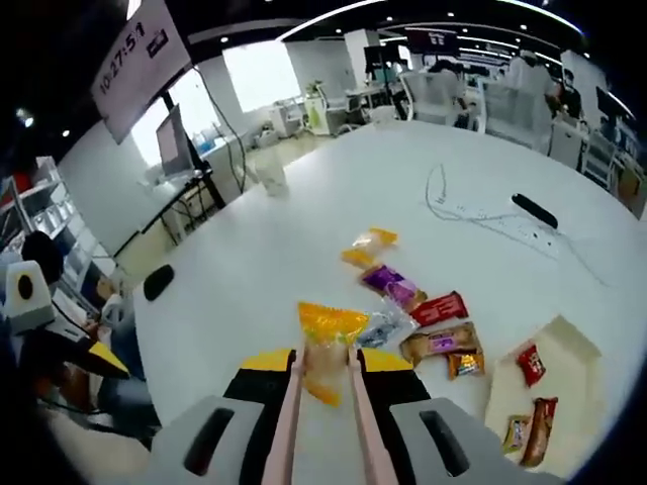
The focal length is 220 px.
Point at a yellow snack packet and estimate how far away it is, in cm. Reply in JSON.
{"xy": [369, 245], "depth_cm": 28.8}
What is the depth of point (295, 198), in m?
0.48
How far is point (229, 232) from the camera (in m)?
0.45
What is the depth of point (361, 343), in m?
0.21
